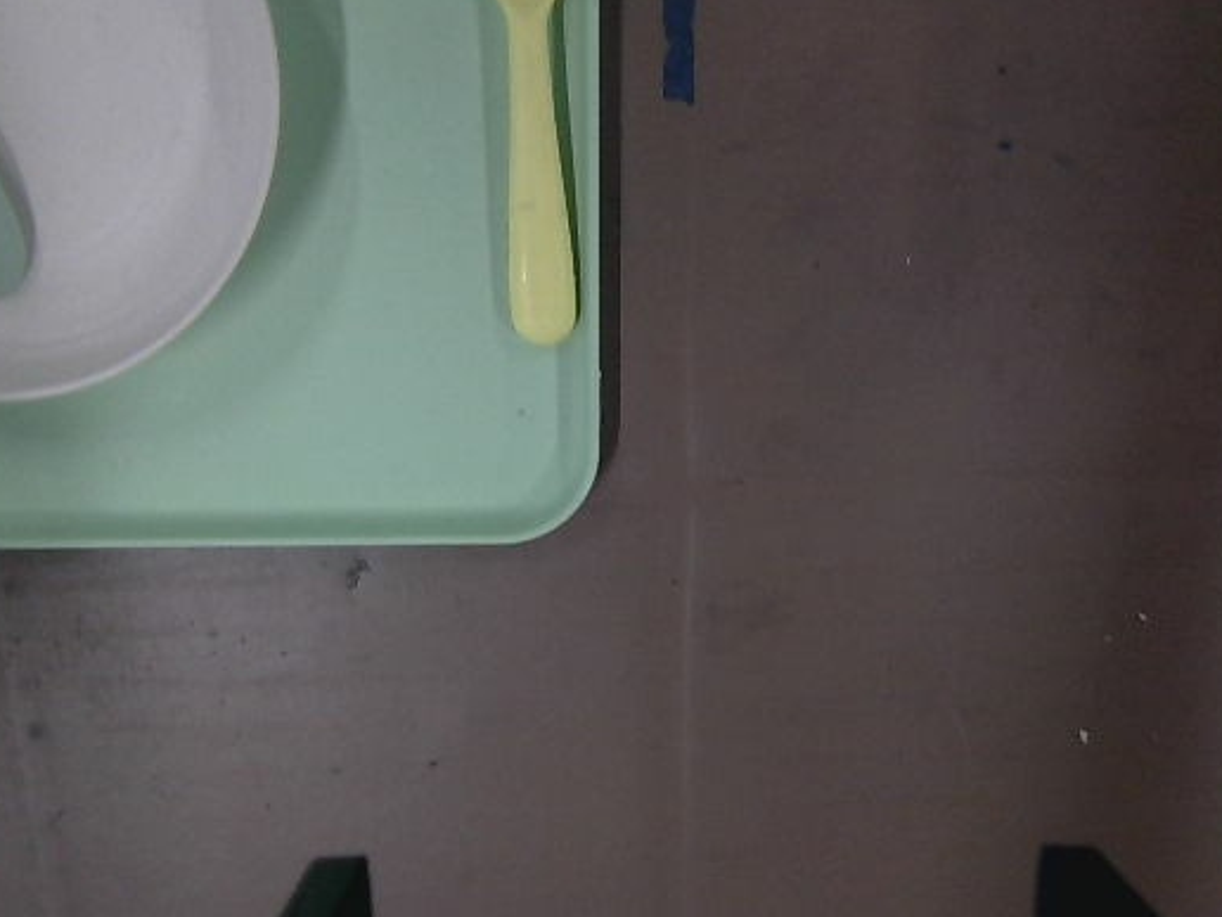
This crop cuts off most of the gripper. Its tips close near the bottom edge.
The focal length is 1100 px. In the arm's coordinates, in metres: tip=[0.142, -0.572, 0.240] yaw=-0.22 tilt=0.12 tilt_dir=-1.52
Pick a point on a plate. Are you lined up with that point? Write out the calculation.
Plate: at (107, 41)
Going straight down, the gripper lands at: (632, 503)
Offset right in the image ≈ -0.160 m
Offset up in the image ≈ 0.157 m
Image right, in the arm's axes = (cos(yaw), sin(yaw)) = (cos(-0.22), sin(-0.22)) = (0.976, -0.218)
Image up, in the arm's axes = (-sin(yaw), cos(yaw)) = (0.218, 0.976)
Move = offset right × image right + offset up × image up = -0.160 × (0.976, -0.218) + 0.157 × (0.218, 0.976) = (-0.122, 0.188) m
Target = tip + move = (0.142, -0.572) + (-0.122, 0.188) = (0.020, -0.384) m
Distance to move = √((-0.122)² + 0.188²) = 0.224 m
Lined up (within 0.02 m)? 0.224 ≥ 0.02, so no
